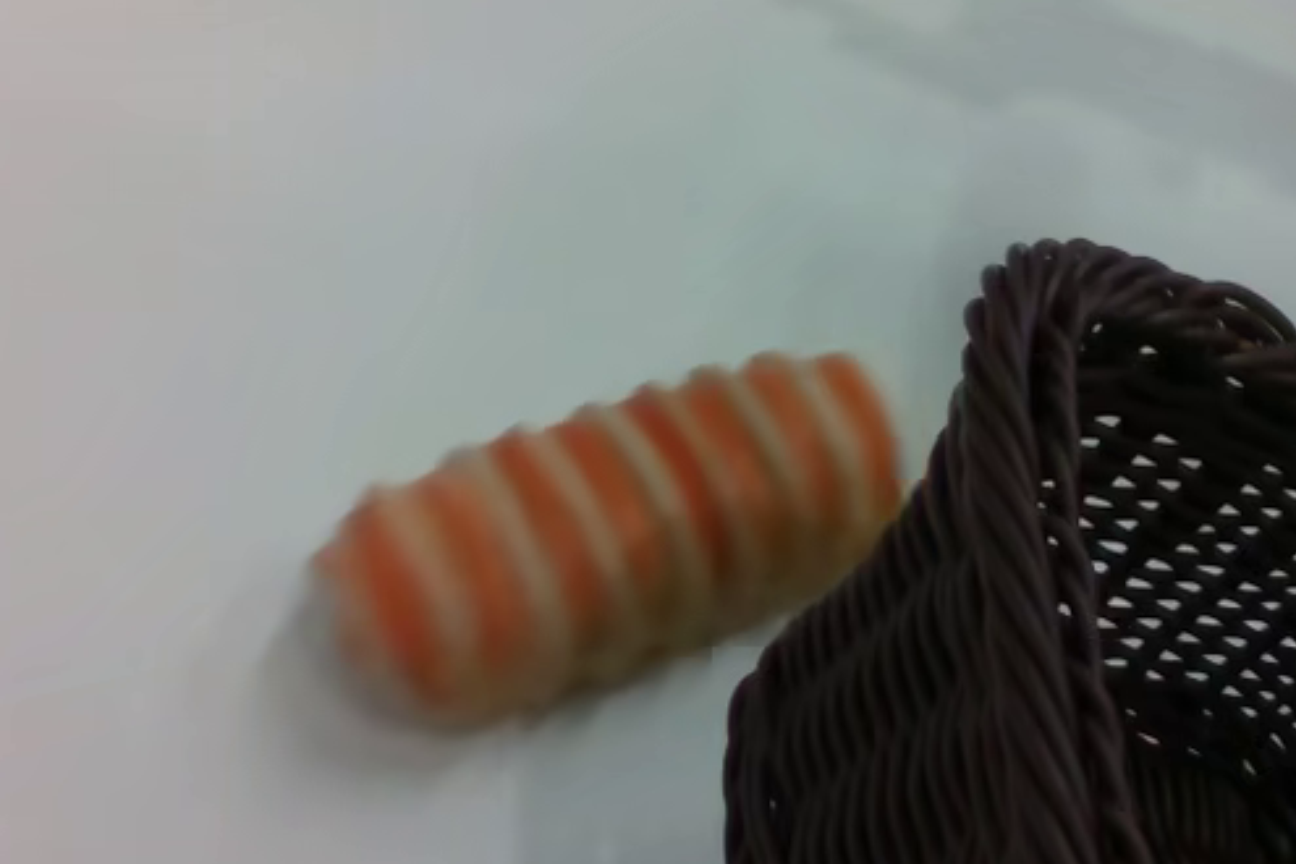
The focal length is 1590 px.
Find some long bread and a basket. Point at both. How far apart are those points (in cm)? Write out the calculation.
Long bread: pixel (606, 530), depth ≈ 38.9 cm
Basket: pixel (1134, 676), depth ≈ 38.0 cm
Difference in the image plane ≈ 13.1 cm
Depth difference = 38.9 - 38.0 = 0.9 cm
Distance = √(difference in the image plane² + depth difference²) = √(13.1² + 0.9²) = 13.1 cm
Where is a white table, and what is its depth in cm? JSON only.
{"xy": [268, 121], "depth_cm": 50.7}
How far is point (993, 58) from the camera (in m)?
0.564
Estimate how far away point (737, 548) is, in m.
0.404
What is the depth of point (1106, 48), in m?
0.573
